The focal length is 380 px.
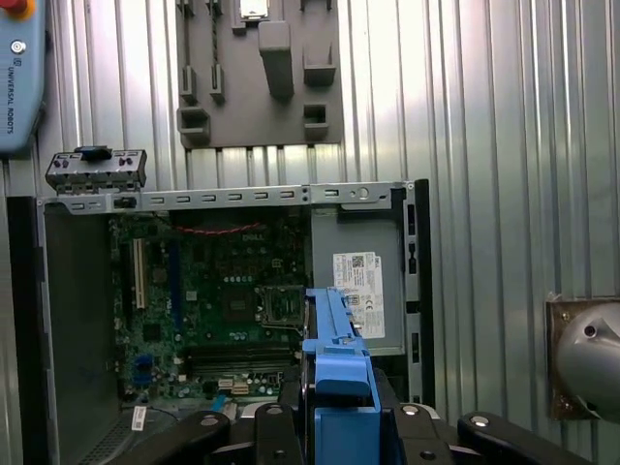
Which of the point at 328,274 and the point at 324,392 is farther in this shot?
the point at 328,274

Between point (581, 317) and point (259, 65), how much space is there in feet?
1.716

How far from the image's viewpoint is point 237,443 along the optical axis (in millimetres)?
103

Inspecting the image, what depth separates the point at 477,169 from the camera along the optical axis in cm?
50.0

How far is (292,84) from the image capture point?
17.98 inches

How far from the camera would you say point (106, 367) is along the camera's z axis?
45.6 cm

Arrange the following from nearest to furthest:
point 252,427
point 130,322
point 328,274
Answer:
point 252,427 < point 328,274 < point 130,322

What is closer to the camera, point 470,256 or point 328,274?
point 328,274

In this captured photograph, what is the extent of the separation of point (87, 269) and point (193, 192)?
7.19 inches

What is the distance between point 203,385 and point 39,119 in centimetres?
39.8

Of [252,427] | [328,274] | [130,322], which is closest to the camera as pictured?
[252,427]

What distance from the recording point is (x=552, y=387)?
19.76 inches

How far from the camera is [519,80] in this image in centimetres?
49.9

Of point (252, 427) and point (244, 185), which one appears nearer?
point (252, 427)

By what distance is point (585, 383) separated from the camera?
458 millimetres

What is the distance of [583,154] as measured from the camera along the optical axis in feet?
1.650

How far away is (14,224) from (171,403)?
285 millimetres

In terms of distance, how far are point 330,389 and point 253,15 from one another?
1.585ft

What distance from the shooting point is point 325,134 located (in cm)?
49.2

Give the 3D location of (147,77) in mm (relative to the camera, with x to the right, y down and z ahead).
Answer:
(-210, -207, 492)

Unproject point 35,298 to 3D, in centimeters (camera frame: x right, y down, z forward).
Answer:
(-23.5, 5.2, 32.4)

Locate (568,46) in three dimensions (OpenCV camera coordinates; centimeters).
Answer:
(34.0, -25.3, 50.0)

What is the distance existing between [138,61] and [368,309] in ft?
1.405
